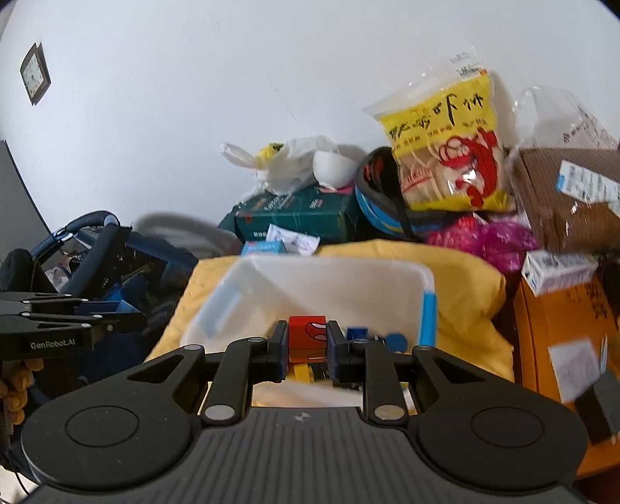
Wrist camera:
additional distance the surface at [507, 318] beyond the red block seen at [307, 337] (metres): 0.264
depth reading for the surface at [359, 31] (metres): 0.448
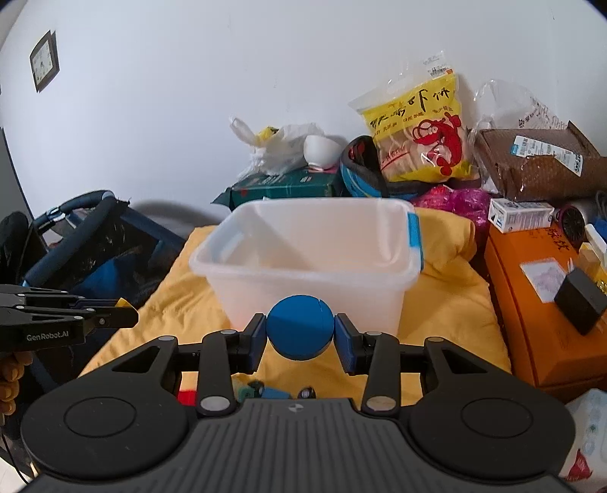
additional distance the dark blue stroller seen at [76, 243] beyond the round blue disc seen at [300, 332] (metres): 0.368
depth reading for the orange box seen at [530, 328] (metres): 0.253
